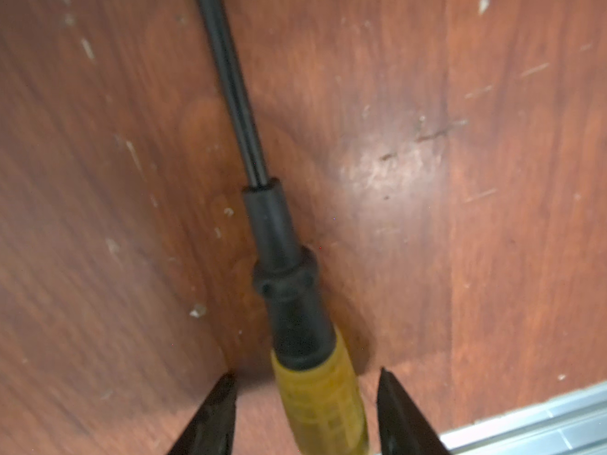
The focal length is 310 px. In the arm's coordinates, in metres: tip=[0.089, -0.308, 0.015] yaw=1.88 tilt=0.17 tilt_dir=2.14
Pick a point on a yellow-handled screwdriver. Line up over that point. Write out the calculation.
Yellow-handled screwdriver: pixel (285, 306)
Going straight down, the gripper lands at: (311, 378)
Gap right in the picture ≈ -0.007 m
Gap up in the picture ≈ 0.036 m
Picture right, in the arm's axes = (cos(yaw), sin(yaw)) = (cos(1.88), sin(1.88)) = (-0.304, 0.953)
Picture up, in the arm's axes = (-sin(yaw), cos(yaw)) = (-0.953, -0.304)
Move = gap right × picture right + gap up × picture up = -0.007 × (-0.304, 0.953) + 0.036 × (-0.953, -0.304) = (-0.032, -0.018) m
Goal = tip + move = (0.089, -0.308) + (-0.032, -0.018) = (0.057, -0.326) m
Length of the move = √((-0.032)² + (-0.018)²) = 0.037 m
Lined up before moving (within 0.02 m)? 0.037 ≥ 0.02, so no
